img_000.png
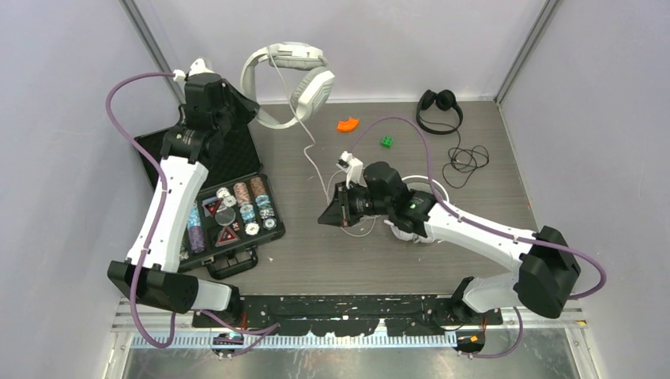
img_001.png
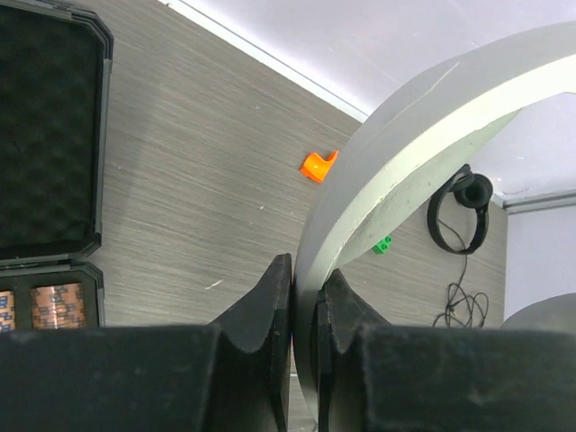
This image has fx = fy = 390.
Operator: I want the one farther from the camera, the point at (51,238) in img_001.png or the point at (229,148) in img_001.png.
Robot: The point at (229,148) in img_001.png.
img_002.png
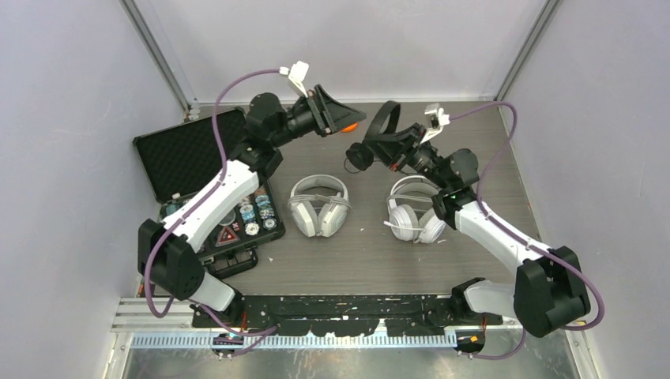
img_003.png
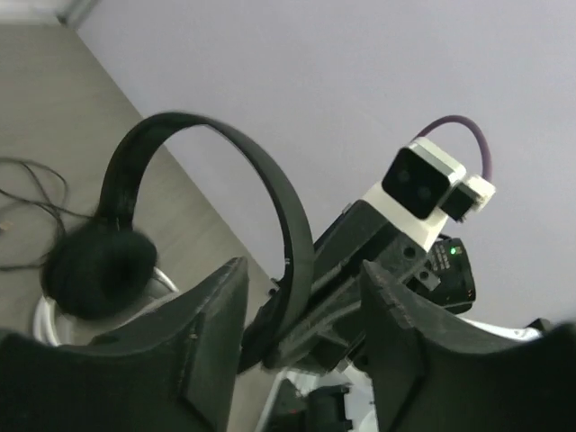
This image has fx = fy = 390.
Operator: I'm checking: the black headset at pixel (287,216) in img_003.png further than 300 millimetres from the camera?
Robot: No.
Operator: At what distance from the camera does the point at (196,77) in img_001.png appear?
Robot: About 519 millimetres.
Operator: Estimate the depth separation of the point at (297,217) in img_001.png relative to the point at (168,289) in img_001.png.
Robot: The point at (297,217) in img_001.png sits 112 millimetres further back.
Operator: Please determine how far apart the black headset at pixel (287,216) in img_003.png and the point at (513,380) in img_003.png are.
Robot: ~141 millimetres
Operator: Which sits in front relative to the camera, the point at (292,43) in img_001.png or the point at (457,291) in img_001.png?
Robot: The point at (292,43) in img_001.png.
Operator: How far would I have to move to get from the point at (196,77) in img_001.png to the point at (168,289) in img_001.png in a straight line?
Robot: My estimate is 275 millimetres.
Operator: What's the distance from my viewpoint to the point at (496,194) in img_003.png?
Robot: 668 millimetres from the camera.
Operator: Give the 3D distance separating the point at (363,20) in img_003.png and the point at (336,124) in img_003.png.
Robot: 172 millimetres or so.
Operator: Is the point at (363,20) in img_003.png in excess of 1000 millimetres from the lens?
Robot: No.
